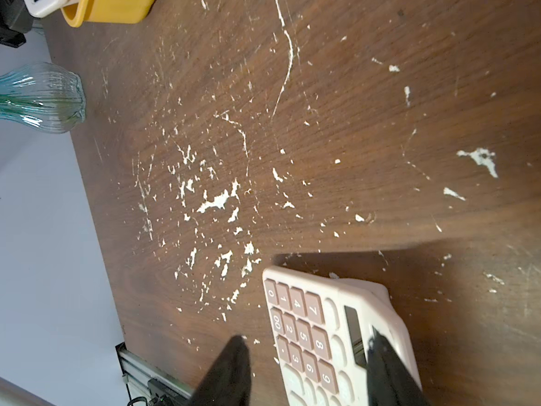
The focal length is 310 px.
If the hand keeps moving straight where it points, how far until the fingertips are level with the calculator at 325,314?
I'd say 7.4 centimetres.

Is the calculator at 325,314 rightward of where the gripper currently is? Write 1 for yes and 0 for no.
1

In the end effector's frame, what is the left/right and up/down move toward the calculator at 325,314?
The gripper should go 1.3 centimetres right and 6.5 centimetres down.

